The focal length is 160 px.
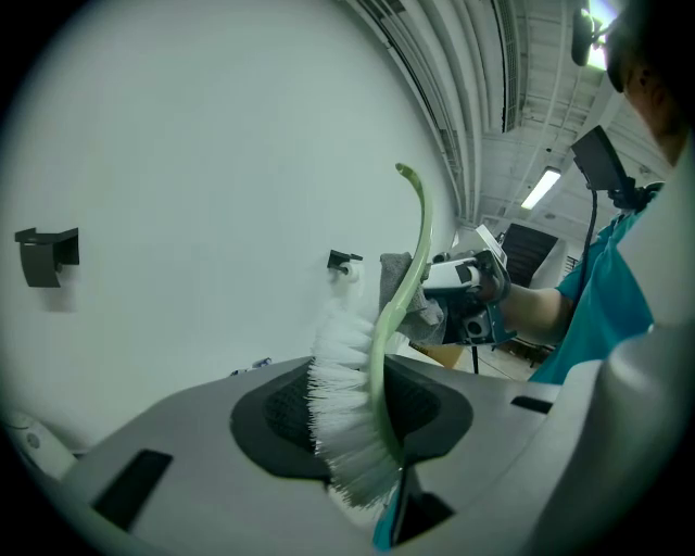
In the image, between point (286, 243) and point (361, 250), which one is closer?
point (286, 243)

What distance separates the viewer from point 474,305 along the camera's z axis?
0.554 feet

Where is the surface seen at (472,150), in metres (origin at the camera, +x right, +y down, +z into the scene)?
(1.469, -1.478, 1.342)

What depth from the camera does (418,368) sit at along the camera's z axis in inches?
3.19

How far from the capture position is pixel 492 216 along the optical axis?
2903 mm

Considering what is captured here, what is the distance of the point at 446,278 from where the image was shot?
0.14m

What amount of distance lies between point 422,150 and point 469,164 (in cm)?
95.1

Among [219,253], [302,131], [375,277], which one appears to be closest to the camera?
[219,253]

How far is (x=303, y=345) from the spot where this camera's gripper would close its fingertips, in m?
0.91

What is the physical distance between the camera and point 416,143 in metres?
1.18

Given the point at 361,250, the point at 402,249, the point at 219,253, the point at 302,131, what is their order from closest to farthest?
the point at 219,253, the point at 302,131, the point at 361,250, the point at 402,249

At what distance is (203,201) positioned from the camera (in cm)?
37.2

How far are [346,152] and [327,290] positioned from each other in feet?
2.42

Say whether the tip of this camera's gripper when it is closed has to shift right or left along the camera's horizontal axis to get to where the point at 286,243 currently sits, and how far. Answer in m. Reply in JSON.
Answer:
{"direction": "left", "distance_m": 0.256}

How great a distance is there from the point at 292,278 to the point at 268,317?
0.21 m

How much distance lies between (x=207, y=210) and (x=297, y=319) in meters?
0.62

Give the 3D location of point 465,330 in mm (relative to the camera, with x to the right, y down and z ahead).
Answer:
(146, 67, 172)

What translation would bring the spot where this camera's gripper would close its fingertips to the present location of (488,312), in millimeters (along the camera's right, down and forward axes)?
(155, -12, 43)

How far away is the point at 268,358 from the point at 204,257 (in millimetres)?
423

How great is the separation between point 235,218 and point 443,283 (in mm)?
595

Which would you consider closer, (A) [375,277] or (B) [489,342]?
(B) [489,342]

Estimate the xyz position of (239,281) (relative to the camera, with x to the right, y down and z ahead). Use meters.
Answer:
(-0.393, 0.019, 0.538)

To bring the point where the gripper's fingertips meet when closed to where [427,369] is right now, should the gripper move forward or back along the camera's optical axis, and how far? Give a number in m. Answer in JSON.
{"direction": "back", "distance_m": 0.032}

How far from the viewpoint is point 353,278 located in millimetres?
850

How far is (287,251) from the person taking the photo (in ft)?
2.15

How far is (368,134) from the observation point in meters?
0.76
